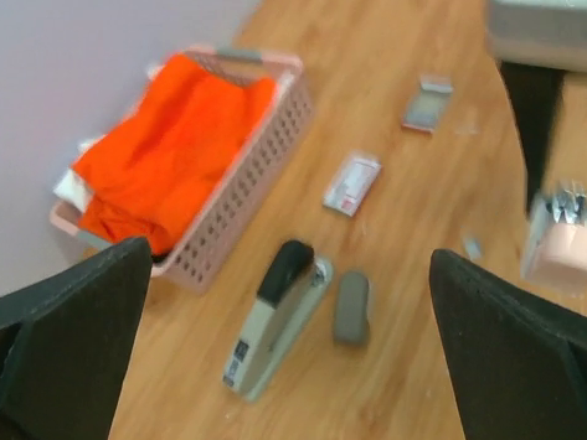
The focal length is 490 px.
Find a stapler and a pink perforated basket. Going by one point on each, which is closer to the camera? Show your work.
Stapler: at (294, 286), depth ≈ 44.2 cm
Pink perforated basket: at (191, 265), depth ≈ 49.7 cm
Compare the depths: 44.2 < 49.7
Answer: stapler
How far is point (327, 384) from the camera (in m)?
0.429
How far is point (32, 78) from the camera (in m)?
0.535
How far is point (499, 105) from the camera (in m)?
0.527
